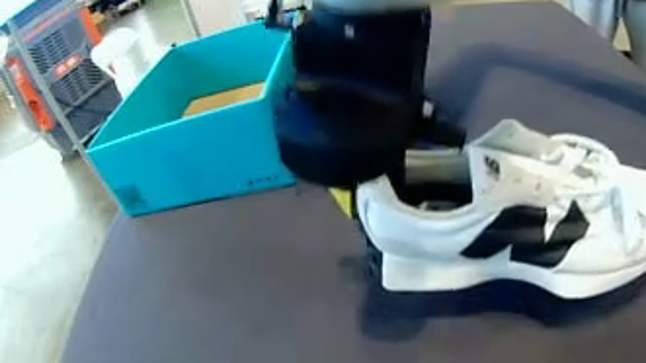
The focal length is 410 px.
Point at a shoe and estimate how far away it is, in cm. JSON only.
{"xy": [543, 211], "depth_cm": 28.1}
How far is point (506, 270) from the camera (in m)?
0.320
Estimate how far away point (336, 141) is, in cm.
19.2
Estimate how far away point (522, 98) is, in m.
0.632
